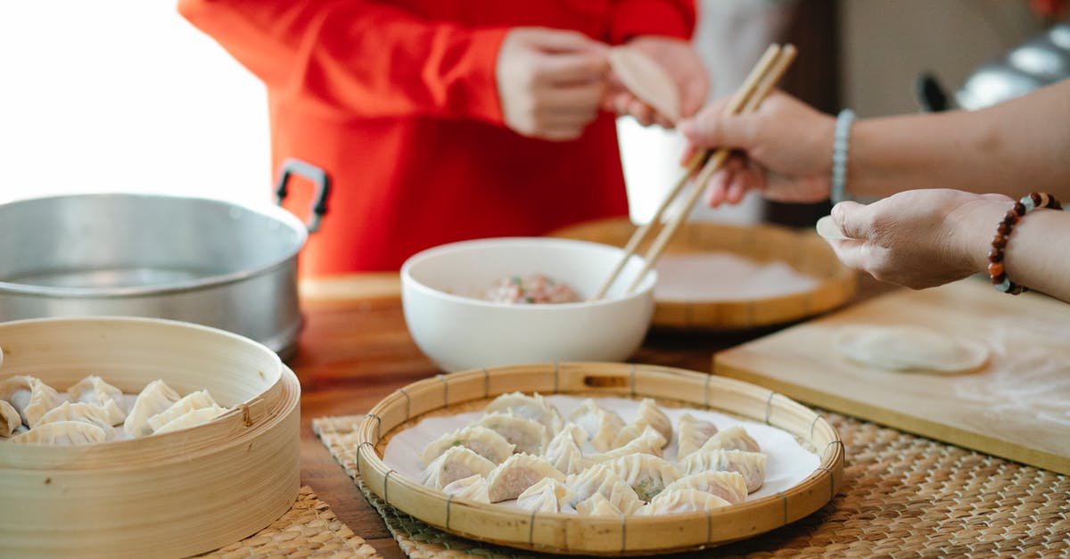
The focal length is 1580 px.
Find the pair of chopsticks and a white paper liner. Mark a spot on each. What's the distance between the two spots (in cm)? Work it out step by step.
Pair of chopsticks: at (711, 166), depth ~ 120.4 cm
White paper liner: at (769, 439), depth ~ 97.2 cm
Offset in the image plane ~ 18.5 cm
Depth offset = 120.4 - 97.2 = 23.2 cm
Distance = sqrt(offset in the image plane**2 + depth offset**2) = sqrt(18.5**2 + 23.2**2) = 29.7 cm
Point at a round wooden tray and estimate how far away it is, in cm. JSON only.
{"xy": [596, 526], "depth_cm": 82.8}
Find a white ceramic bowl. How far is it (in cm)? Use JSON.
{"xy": [523, 324], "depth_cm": 105.6}
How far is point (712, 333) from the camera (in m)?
1.216
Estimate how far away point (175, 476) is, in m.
0.826
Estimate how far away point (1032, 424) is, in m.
1.019
